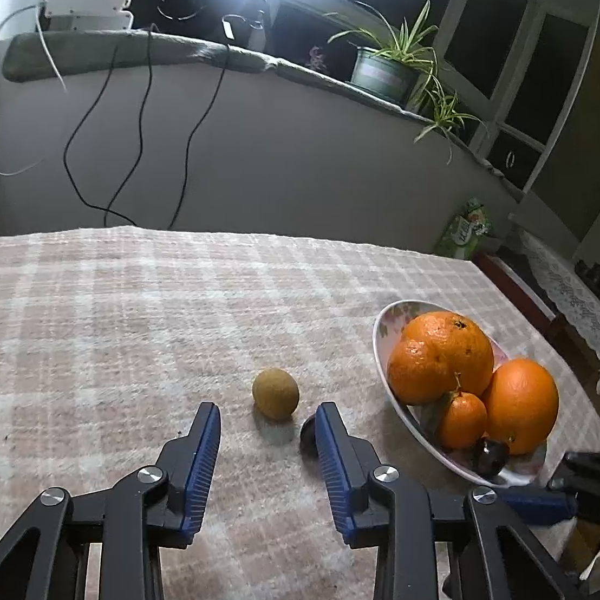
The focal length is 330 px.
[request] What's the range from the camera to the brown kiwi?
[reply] About 6.9 inches
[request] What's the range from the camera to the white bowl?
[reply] About 9.2 inches
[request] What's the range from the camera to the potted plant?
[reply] About 20.5 inches
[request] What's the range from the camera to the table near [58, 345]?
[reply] About 6.7 inches
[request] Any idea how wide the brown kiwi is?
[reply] About 1.1 inches
